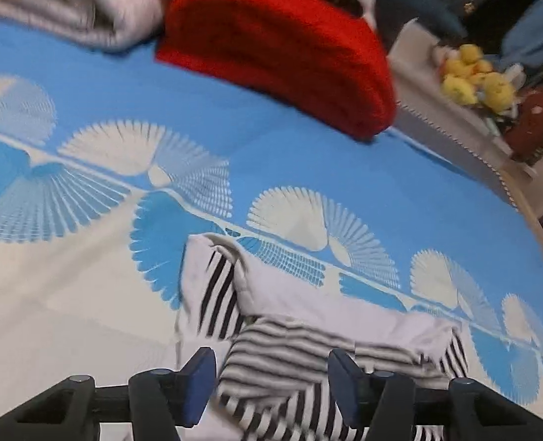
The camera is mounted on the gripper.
The surface at [95, 10] is less than 860 millimetres from camera, true? Reply YES or NO.

YES

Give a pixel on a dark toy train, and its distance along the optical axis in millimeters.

No dark toy train in view

How far away from the viewer does the blue-and-white bedspread at [87, 253] sit? (in millimeters)

366 millimetres

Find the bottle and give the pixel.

No bottle in this image

